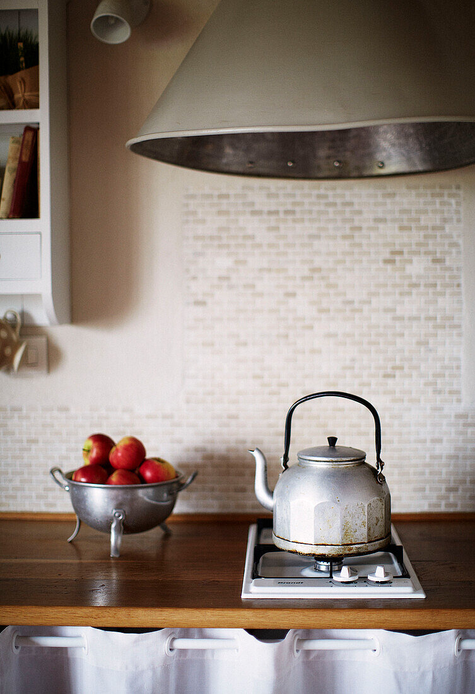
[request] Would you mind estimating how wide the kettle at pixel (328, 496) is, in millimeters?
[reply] ~270 mm.
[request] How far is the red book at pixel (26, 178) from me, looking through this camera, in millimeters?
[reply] ~1842 mm.
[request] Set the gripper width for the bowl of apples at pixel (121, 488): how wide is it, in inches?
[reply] ~9.3 in.
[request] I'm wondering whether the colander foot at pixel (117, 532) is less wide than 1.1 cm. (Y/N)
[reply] N.
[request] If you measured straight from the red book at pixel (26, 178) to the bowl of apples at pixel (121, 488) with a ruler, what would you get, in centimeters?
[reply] ~63.2 cm.
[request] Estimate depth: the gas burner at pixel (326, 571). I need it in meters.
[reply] ~1.619 m.
